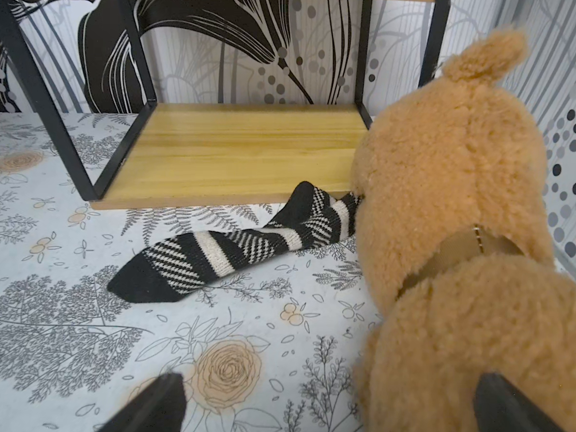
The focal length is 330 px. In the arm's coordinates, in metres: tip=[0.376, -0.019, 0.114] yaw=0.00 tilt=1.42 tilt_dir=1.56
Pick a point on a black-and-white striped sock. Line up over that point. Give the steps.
Black-and-white striped sock: at (174, 267)
Where the gripper would land: below the picture
Error right in the picture ≈ -0.102 m
Error up in the picture ≈ 0.106 m
Picture right, in the arm's axes = (cos(yaw), sin(yaw)) = (cos(0.00), sin(0.00)) = (1.000, 0.000)
Picture up, in the arm's axes = (-sin(yaw), cos(yaw)) = (0.000, 1.000)
Move = error right * picture right + error up * picture up = -0.102 * (1.000, 0.000) + 0.106 * (0.000, 1.000) = (-0.102, 0.106) m
New position = tip + move = (0.376, -0.019) + (-0.102, 0.106) = (0.274, 0.087) m
Distance to move = sqrt((-0.102)^2 + 0.106^2) = 0.147 m
Lined up to begin with (within 0.02 m)? 0.147 >= 0.02, so no
